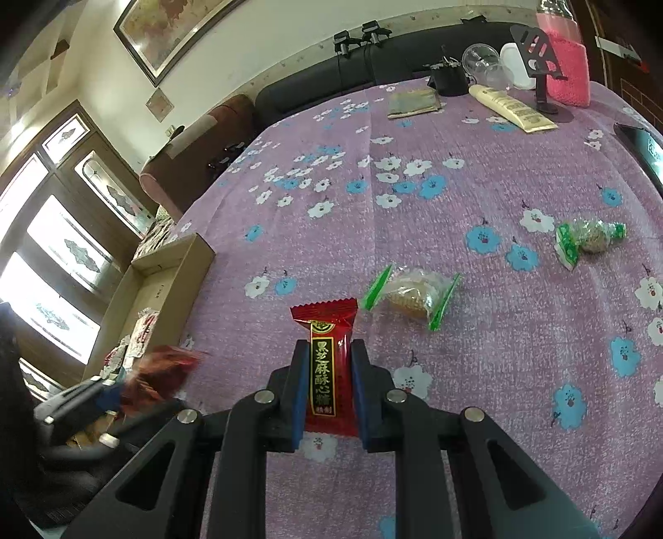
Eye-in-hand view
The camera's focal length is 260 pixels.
Prompt: Work out whether the booklet at x=414, y=104 or the cream tube at x=514, y=110 is the more distant one.
Response: That would be the booklet.

Prompt: Work out whether the spot at x=244, y=108 or the spot at x=245, y=193 is the more distant one.
Response: That would be the spot at x=244, y=108.

Prompt: Work out whether the spot at x=514, y=365 or the spot at x=226, y=151 is the more distant one.
Response: That would be the spot at x=226, y=151.

